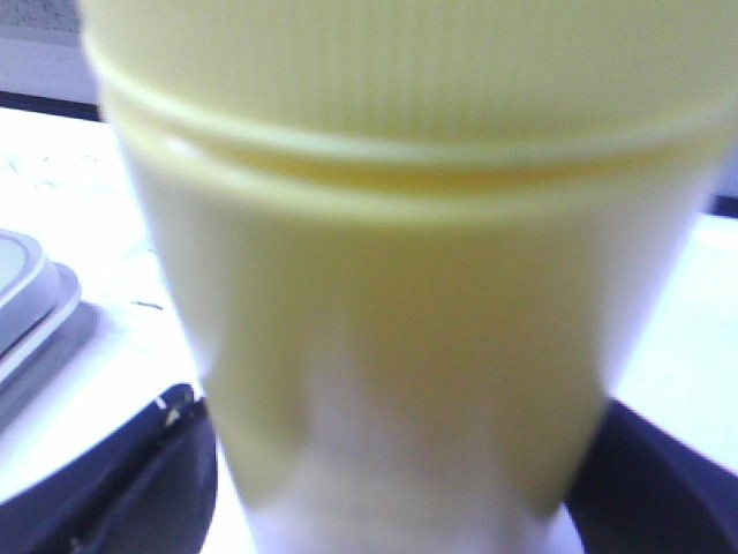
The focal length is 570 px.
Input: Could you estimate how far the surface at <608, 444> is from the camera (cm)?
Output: Roughly 8.9cm
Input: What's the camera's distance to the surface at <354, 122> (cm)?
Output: Roughly 8.7cm
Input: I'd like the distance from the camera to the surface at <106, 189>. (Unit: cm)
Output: Roughly 30.3cm
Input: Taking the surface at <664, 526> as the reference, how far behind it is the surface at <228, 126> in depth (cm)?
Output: Roughly 2.2cm
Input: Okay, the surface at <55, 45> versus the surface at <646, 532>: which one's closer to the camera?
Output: The surface at <646, 532>
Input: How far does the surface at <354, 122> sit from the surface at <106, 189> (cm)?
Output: Roughly 25.6cm
